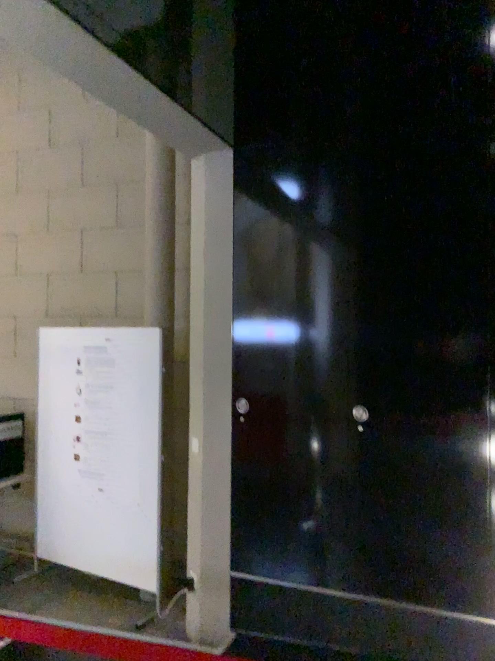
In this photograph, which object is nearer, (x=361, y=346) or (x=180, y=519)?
(x=361, y=346)

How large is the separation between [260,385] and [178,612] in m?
1.80

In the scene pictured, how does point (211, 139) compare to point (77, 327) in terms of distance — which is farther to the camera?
point (77, 327)

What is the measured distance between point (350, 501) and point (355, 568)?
1.19 ft

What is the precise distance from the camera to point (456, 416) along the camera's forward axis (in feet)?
9.00

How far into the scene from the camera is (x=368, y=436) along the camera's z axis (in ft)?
9.57

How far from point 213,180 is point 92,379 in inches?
70.5

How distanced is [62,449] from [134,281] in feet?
4.98

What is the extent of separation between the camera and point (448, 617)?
271 centimetres

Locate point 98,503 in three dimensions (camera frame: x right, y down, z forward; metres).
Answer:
(-1.10, 1.33, 4.05)

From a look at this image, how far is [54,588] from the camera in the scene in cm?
417

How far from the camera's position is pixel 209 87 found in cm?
334

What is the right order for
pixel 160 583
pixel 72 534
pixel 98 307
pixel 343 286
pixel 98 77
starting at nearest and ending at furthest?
pixel 98 77, pixel 343 286, pixel 160 583, pixel 72 534, pixel 98 307

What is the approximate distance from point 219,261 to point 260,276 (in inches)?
11.7

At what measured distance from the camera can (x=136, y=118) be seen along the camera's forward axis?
2.73m

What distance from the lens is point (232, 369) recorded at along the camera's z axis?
3242 mm

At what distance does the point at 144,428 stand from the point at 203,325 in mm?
962

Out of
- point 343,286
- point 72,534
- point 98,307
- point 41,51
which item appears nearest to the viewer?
point 41,51

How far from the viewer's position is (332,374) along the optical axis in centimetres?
300

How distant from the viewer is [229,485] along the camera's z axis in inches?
128

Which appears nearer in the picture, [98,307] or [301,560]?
[301,560]

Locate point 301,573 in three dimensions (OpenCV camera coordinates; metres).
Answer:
(0.31, 1.39, 3.04)

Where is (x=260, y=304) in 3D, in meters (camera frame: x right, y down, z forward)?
(0.08, -0.11, 3.18)
